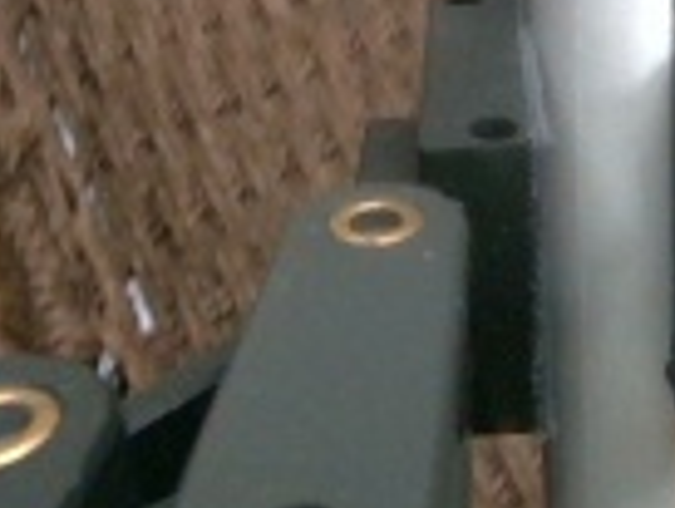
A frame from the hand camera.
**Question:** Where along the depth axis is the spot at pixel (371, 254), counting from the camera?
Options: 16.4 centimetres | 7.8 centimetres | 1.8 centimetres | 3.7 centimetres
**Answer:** 7.8 centimetres

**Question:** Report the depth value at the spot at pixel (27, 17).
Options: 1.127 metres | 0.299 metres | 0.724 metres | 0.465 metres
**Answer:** 0.299 metres

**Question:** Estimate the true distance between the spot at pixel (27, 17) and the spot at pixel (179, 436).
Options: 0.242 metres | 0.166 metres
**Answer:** 0.242 metres

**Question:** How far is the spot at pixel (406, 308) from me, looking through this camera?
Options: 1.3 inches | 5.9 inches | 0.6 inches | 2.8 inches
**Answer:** 2.8 inches

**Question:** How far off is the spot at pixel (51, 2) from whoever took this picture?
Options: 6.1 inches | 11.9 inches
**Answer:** 11.9 inches

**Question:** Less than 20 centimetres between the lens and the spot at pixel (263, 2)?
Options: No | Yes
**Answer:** No

